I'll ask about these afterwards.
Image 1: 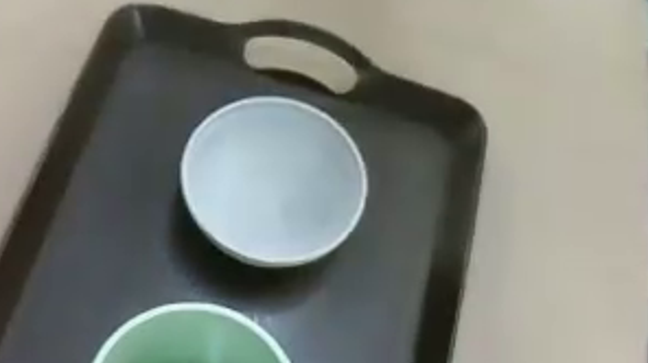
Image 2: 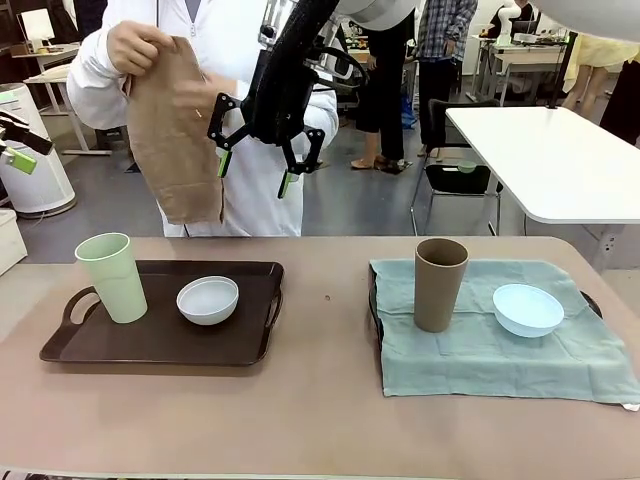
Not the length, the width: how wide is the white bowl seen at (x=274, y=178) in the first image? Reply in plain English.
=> Side to side, the width of the white bowl seen at (x=274, y=178) in the first image is about 11.5 cm.
